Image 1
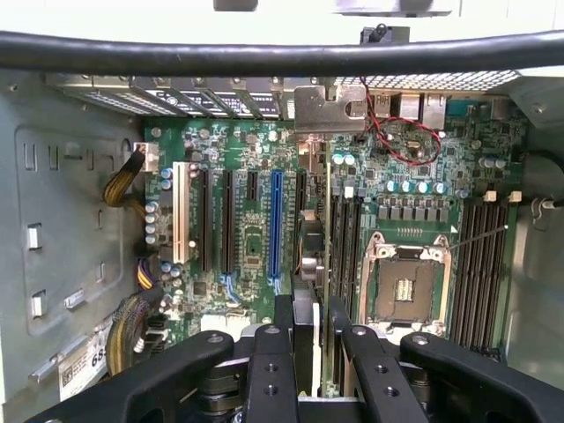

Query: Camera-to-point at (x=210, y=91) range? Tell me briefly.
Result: 19.3 cm or so.
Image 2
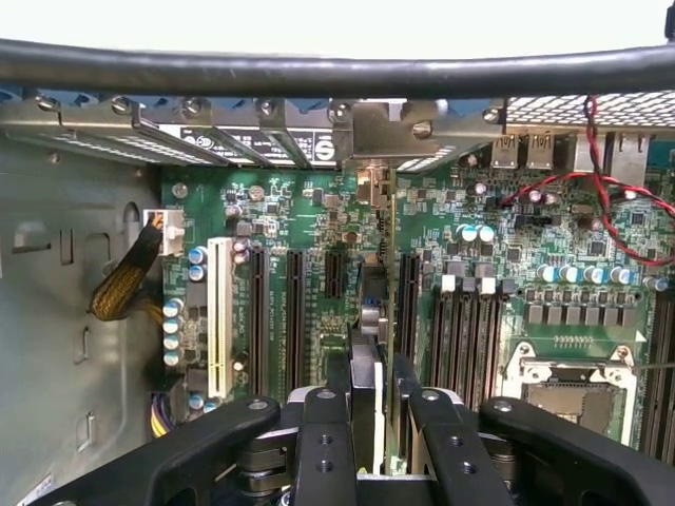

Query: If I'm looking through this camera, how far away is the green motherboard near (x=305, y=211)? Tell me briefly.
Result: It's 22.6 cm away.
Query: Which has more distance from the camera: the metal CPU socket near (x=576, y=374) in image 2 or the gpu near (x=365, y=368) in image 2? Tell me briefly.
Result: The metal CPU socket is further.
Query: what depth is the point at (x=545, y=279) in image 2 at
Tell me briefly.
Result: Depth: 22.1 cm.
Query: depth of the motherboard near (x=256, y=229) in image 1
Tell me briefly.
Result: Around 30.3 cm.
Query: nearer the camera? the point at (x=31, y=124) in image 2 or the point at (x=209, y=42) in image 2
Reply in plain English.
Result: The point at (x=209, y=42) in image 2, by the look of it.
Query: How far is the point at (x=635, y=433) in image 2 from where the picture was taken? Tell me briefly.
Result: Maybe 23.7 cm.
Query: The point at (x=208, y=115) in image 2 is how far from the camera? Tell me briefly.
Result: 11.4 cm or so.
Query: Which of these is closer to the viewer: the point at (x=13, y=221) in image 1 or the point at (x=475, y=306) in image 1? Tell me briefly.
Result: Should be the point at (x=13, y=221) in image 1.
